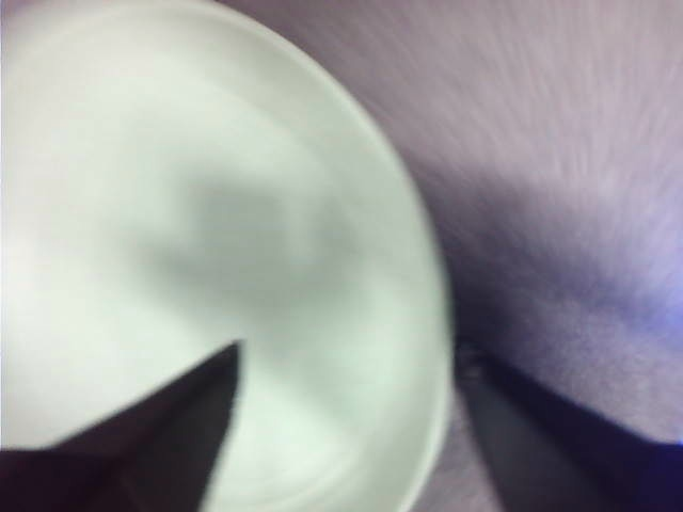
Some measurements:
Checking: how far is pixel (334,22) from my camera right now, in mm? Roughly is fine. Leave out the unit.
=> 152
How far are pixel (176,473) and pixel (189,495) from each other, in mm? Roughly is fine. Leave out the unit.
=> 9
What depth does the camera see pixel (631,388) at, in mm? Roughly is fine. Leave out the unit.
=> 139
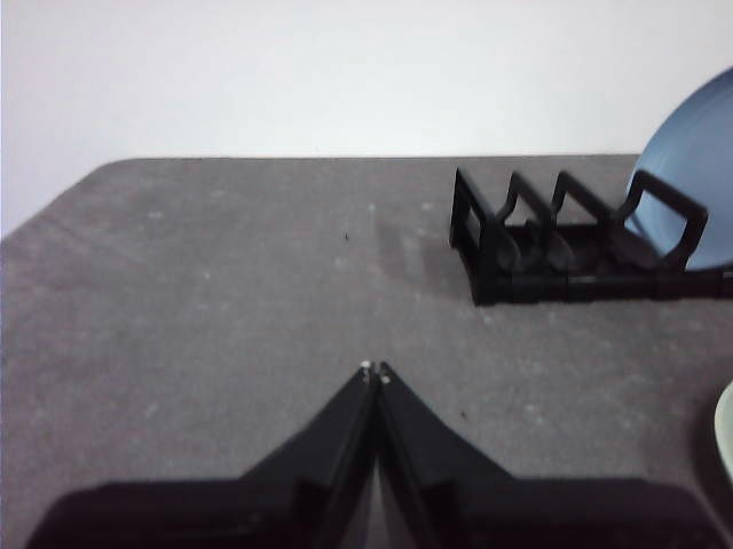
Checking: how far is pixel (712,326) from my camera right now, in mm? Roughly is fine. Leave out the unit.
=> 397
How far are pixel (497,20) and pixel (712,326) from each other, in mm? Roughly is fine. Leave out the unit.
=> 490
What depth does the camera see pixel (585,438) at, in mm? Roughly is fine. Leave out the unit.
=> 299
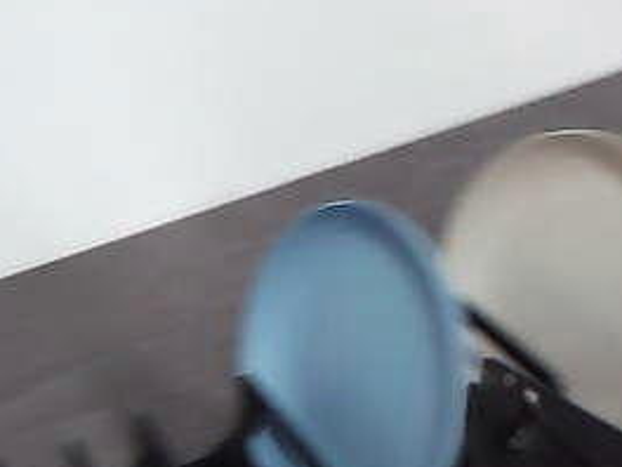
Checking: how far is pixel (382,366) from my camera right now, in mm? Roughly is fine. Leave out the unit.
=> 637
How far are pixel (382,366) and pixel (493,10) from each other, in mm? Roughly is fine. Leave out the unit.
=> 493
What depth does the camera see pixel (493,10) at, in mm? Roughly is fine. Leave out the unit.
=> 1018
